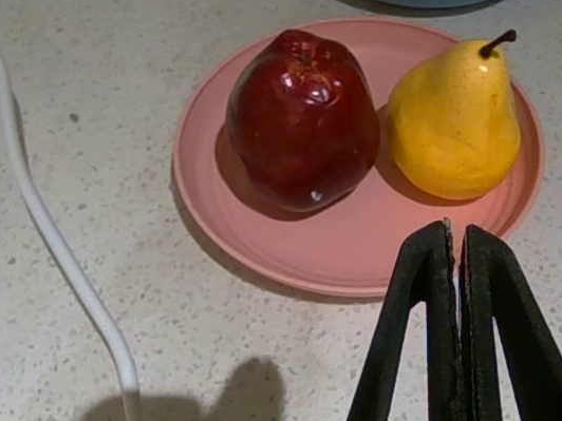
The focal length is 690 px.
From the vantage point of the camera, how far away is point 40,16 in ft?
1.636

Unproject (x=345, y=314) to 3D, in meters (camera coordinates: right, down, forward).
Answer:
(0.033, 0.053, 0.342)

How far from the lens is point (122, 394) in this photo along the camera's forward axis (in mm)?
325

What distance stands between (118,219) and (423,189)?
0.540 feet

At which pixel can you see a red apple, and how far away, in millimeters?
(303, 117), 319 millimeters

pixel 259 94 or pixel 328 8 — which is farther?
pixel 328 8

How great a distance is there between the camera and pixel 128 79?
45.7 cm

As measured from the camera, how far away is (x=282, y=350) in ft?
1.091

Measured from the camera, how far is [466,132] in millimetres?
331

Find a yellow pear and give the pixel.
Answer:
(454,117)

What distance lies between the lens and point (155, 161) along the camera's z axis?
1.355ft

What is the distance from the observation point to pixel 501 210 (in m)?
0.363

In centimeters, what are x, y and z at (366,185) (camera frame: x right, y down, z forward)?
(4.8, -1.4, 38.3)

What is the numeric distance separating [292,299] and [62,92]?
0.679 ft

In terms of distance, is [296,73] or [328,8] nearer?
[296,73]

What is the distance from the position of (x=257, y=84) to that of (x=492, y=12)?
0.239 metres

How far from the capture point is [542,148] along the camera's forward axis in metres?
0.368

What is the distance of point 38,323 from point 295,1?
0.279 meters
